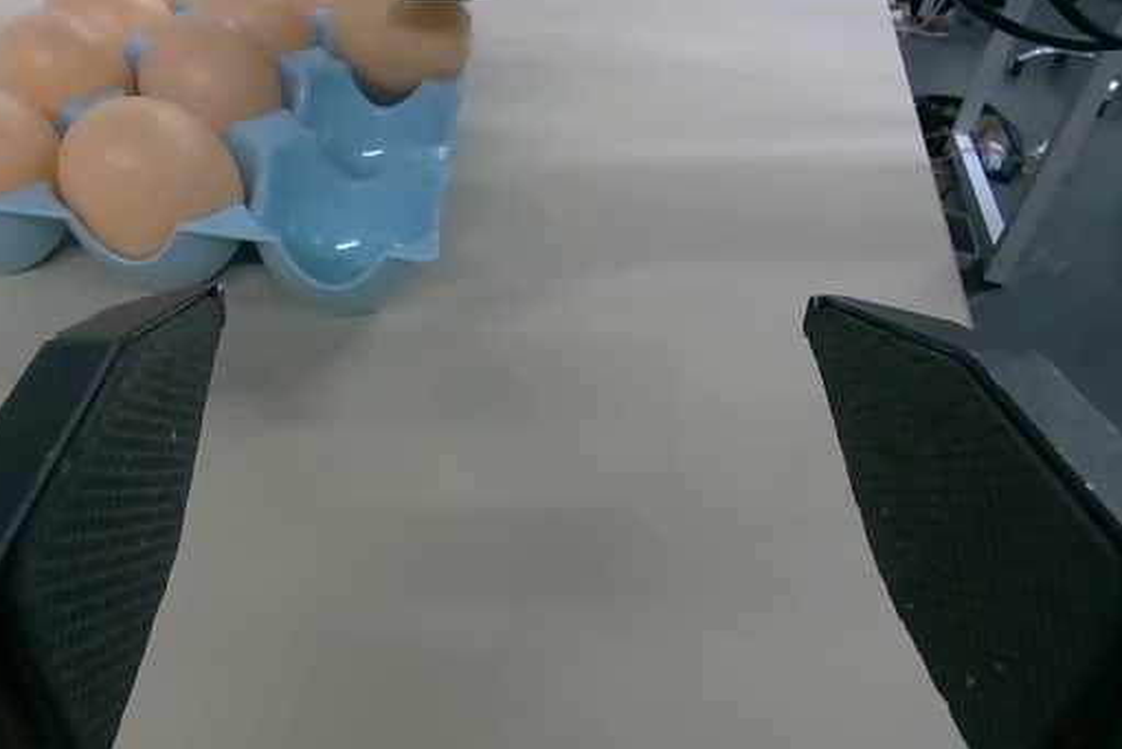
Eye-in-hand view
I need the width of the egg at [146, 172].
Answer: ~3.6 cm.
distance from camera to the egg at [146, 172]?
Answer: ~19.6 cm.
